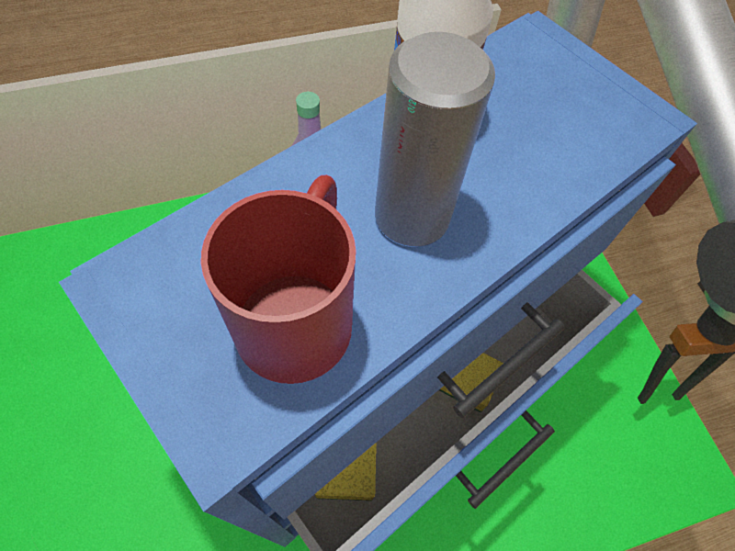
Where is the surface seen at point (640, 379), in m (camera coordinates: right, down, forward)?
(0.429, 0.164, 0.853)

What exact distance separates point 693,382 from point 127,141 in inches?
42.84

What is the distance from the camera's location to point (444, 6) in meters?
0.32

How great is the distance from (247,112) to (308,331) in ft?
3.23

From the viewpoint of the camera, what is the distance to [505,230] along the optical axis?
1.255 ft

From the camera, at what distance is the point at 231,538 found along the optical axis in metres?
0.72

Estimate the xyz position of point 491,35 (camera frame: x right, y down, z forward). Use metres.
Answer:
(0.110, -0.213, 0.482)

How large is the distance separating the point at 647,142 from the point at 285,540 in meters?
0.58

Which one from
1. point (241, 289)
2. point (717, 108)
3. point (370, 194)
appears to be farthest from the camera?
point (717, 108)

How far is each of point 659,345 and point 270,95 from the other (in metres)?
1.37

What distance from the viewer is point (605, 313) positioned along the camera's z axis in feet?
1.91

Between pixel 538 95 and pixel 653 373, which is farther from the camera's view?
pixel 653 373

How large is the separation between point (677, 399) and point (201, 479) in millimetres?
693

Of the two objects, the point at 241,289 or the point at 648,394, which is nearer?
the point at 241,289

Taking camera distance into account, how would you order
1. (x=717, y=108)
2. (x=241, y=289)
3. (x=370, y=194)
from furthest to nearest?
(x=717, y=108) → (x=370, y=194) → (x=241, y=289)

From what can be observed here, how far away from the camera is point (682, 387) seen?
0.74 m

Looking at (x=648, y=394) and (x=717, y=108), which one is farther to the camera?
(x=648, y=394)

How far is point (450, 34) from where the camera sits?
0.28 metres

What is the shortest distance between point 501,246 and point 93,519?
67.0 cm

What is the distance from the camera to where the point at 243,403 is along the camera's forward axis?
31.6cm

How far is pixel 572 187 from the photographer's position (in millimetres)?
404

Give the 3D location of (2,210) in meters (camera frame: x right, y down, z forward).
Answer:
(-0.789, -0.140, 1.173)

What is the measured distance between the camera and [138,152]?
1.15 meters
